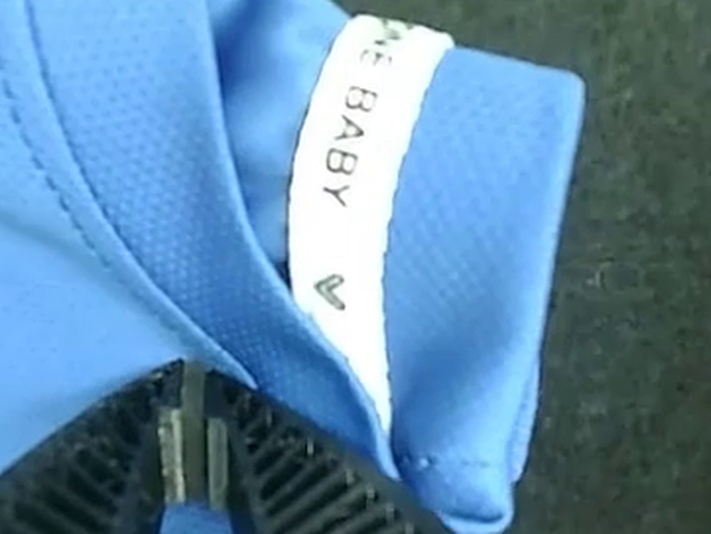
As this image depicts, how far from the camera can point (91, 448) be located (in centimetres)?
10.6

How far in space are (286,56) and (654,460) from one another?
82 mm

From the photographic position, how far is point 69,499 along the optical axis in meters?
0.097

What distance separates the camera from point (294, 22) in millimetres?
113

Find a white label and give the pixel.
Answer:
(355,198)

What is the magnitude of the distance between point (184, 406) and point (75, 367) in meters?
0.016

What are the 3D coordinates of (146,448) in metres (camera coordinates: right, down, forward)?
(-0.026, 0.023, 0.110)

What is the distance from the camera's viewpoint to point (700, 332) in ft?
0.442

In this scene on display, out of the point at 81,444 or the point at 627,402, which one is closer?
the point at 81,444

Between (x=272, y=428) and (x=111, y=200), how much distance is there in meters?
0.037

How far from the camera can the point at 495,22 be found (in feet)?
0.390

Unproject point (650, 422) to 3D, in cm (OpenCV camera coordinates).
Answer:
(4.4, 2.3, 13.8)

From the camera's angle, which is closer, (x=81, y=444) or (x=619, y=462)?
(x=81, y=444)

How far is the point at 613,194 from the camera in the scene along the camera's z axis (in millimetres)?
127

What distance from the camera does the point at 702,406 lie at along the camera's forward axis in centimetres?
13.8

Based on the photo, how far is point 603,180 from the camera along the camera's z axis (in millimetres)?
127
